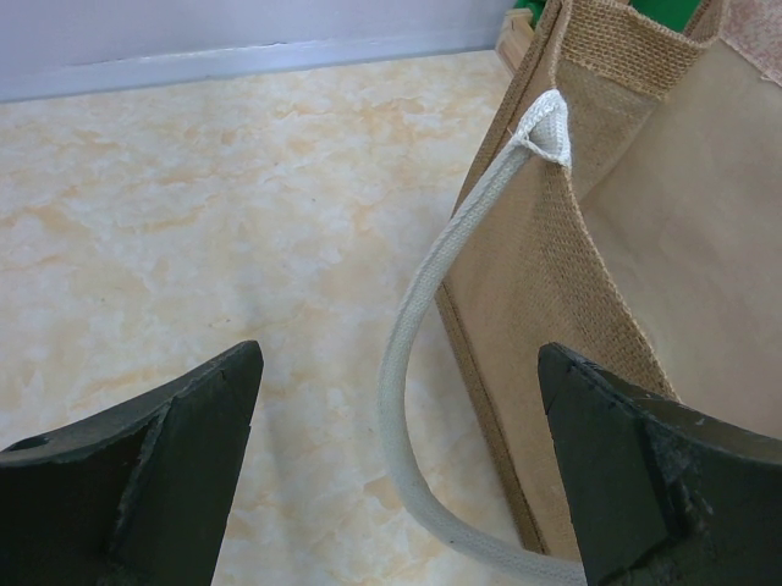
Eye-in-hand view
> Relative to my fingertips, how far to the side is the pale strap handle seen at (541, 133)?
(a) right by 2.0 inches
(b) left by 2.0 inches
(a)
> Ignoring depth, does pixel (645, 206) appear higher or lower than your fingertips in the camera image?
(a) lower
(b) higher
(b)
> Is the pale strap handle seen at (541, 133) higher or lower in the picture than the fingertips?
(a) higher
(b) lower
(a)
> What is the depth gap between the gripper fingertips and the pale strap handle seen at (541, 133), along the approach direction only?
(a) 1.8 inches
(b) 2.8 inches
(b)
